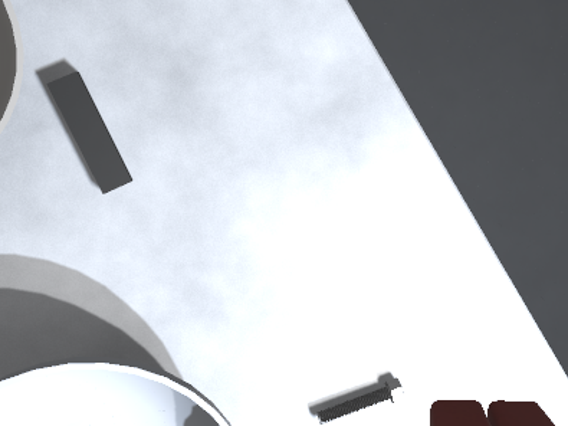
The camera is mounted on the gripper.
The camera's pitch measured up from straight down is 11°.
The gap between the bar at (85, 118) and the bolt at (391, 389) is 168mm.
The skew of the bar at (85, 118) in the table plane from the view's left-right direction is 65°.
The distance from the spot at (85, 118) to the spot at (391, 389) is 227mm.
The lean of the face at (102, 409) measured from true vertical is 79°.
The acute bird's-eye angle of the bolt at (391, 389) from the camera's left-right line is 15°.
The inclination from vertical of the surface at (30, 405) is 52°.
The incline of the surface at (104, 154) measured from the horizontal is 0°.
